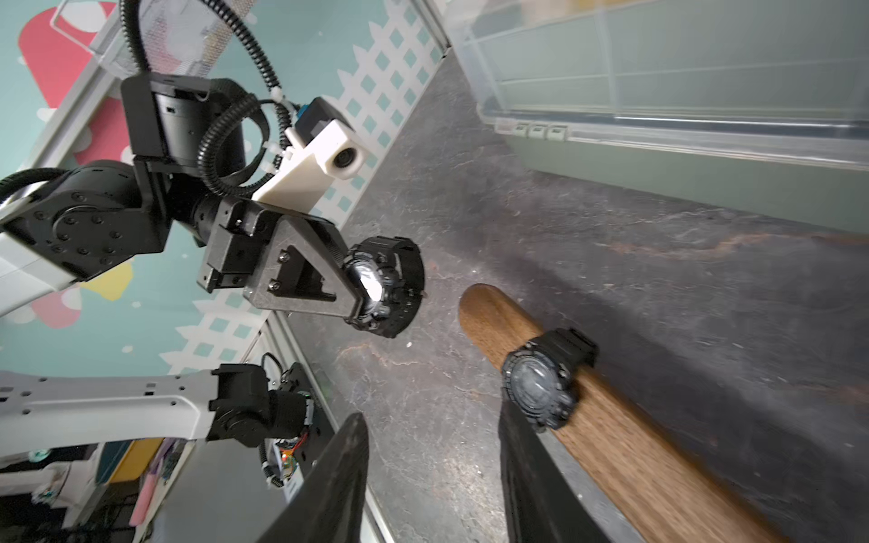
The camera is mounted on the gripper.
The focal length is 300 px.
[request] left or right to line up w/ the slim black watch at x=538, y=368?
[reply] Hmm, right.
[request] If we only count the gripper's forward direction, how far is the slim black watch at x=538, y=368 from the fingertips?
[reply] Roughly 0.101 meters.
